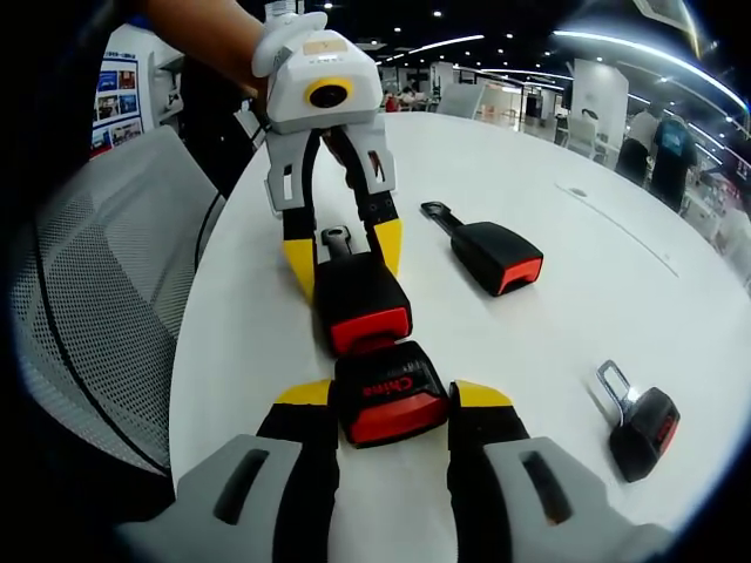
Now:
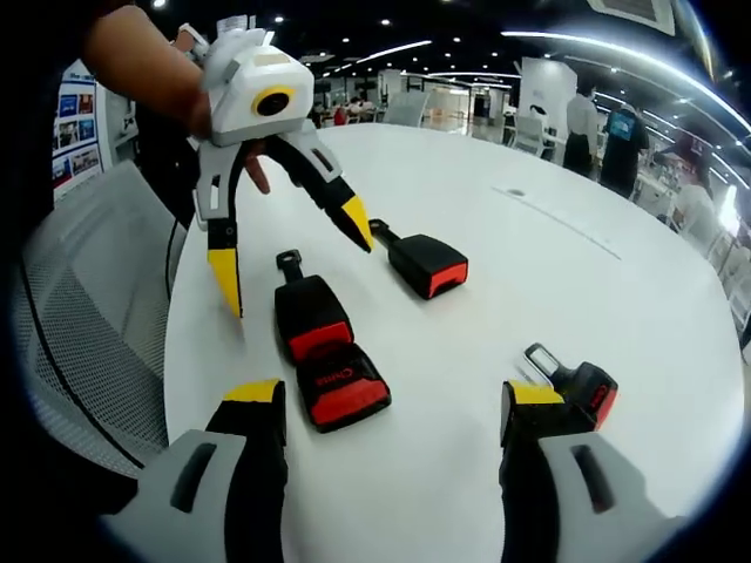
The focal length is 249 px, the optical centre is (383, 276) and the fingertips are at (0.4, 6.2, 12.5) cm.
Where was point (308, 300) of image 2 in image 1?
[358, 281]
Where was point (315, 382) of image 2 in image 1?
[361, 392]
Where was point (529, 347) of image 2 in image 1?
[602, 365]
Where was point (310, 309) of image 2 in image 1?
[361, 292]
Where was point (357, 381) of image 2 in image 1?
[415, 396]
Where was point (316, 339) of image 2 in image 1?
[365, 327]
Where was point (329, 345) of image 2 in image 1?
[381, 337]
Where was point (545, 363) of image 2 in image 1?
[616, 384]
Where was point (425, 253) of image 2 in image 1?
[496, 244]
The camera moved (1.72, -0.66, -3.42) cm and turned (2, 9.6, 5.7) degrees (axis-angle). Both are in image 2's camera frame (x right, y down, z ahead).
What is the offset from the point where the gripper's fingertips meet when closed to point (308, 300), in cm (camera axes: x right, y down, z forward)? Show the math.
In image 1: (358, 281)
Lens distortion: small
Without the rotation = (358, 281) rotated by (-2, -9.6, -5.7) degrees = (316, 295)
Parallax in x = 316 − 308 = 8 px, too small to triangulate
Estimated depth ≈ 18.8 cm
Right of the camera ≈ -5.9 cm
Down from the camera ≈ 1.9 cm
Offset = (right, down, depth) − fingertips = (-5.9, 1.9, 18.8) − (0.4, 6.2, 12.5) = (-6.3, -4.3, 6.3) cm
Between the fingers? no
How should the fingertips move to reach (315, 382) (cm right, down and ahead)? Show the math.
In image 1: (361, 392)
Lens distortion: too large to triangulate
Estimated depth ≈ 13.5 cm
Right of the camera ≈ -4.1 cm
Down from the camera ≈ 6.4 cm
Offset = (right, down, depth) − fingertips = (-4.1, 6.4, 13.5) − (0.4, 6.2, 12.5) = (-4.5, 0.2, 1.0) cm
Between the fingers? maybe
